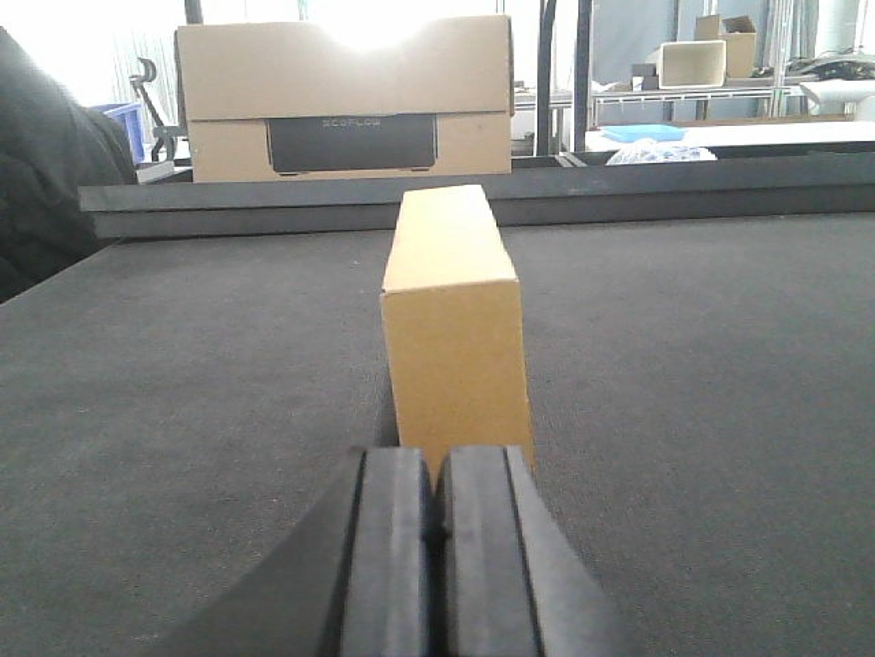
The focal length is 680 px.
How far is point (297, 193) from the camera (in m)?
0.98
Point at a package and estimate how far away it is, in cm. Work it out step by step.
Location: (453, 330)
Edge pixels: (386, 339), (522, 325)
Apparent span = √((522 - 386)² + (339 - 325)²) = 137 px
Actual span ≈ 5.3 cm
Distance from the camera = focal length × actual span / apparent span = 680 × 5.3 / 137 = 26.3 cm
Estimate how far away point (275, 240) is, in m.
0.99
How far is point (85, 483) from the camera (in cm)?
40.8
